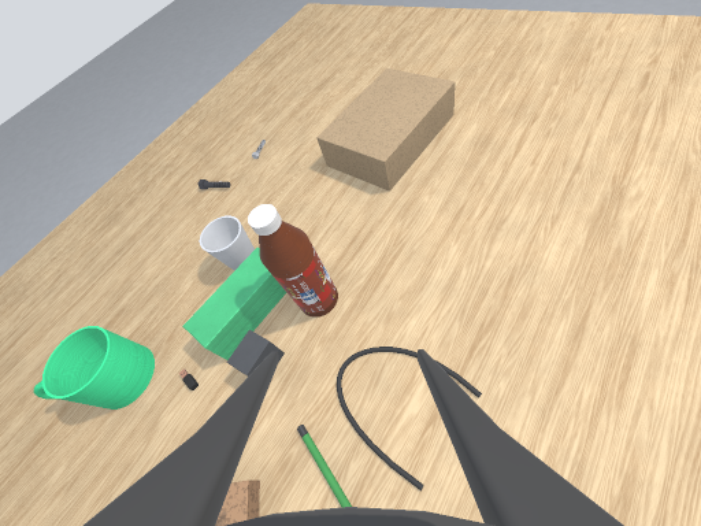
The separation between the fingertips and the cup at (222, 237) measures 44.4 cm.
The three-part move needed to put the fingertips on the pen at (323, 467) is 2.6 cm to the left, 22.5 cm down and 18.4 cm forward.
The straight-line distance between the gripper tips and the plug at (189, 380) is 39.8 cm.
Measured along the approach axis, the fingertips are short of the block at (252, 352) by 25.1 cm.
